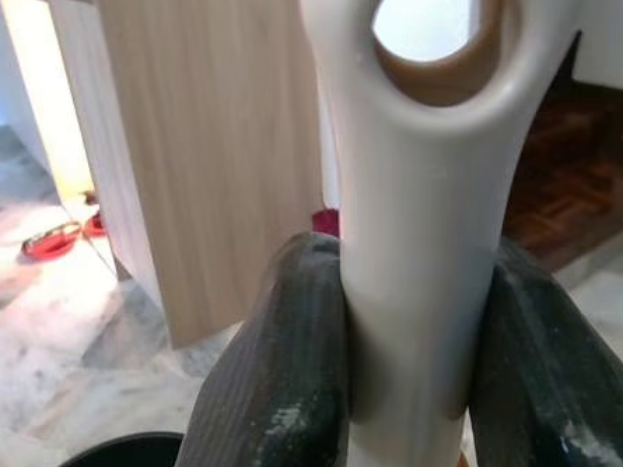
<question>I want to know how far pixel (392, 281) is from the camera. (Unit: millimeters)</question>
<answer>Its depth is about 70mm.</answer>
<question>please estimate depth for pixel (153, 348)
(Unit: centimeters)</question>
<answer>Around 131.0cm.</answer>
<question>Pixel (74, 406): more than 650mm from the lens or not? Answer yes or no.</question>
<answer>yes</answer>
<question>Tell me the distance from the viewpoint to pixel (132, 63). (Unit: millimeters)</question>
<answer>That's 1010mm.</answer>
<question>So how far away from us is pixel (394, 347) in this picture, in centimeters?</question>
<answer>Somewhere near 7.5cm.</answer>
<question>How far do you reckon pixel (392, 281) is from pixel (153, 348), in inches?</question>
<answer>Somewhere around 51.8in.</answer>
